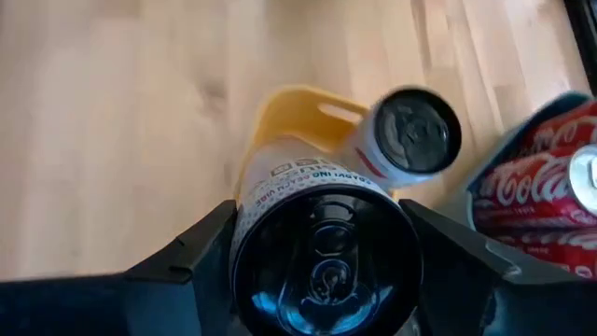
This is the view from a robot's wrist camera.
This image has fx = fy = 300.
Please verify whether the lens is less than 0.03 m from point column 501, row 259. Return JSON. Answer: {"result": false}
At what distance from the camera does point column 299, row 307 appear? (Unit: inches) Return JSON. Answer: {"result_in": 3.4}
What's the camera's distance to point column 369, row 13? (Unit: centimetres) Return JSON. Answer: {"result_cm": 38.6}
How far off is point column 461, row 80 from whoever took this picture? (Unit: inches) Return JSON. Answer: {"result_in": 15.0}
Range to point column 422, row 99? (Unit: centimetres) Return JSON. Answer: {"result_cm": 18.3}
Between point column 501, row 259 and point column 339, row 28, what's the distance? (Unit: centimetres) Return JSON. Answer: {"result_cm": 36.2}
